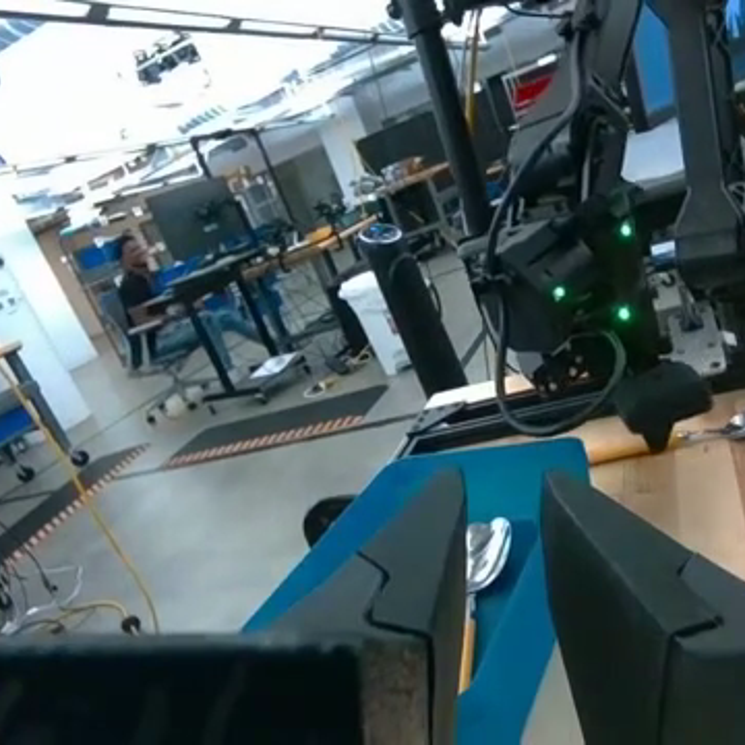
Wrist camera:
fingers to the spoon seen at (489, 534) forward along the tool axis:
13.4 in.
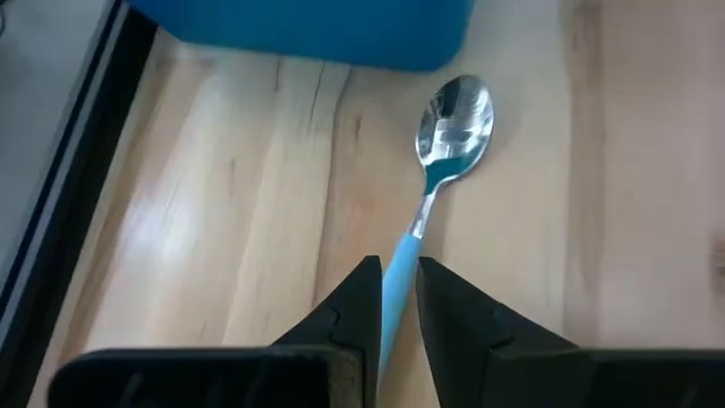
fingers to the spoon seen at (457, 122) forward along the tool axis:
2.1 in.
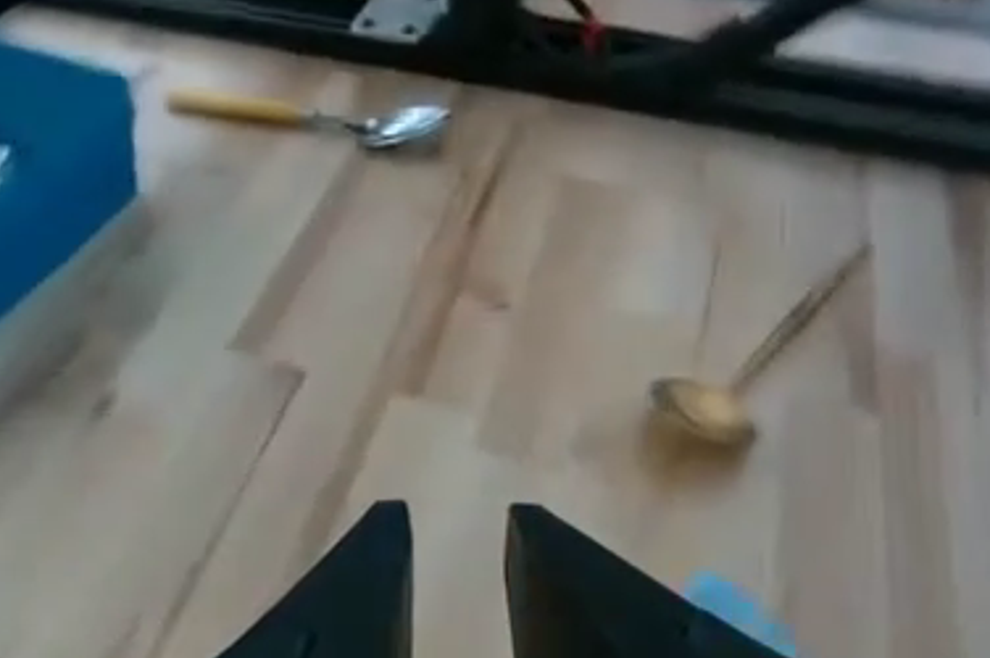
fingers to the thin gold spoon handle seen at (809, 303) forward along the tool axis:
13.4 in.
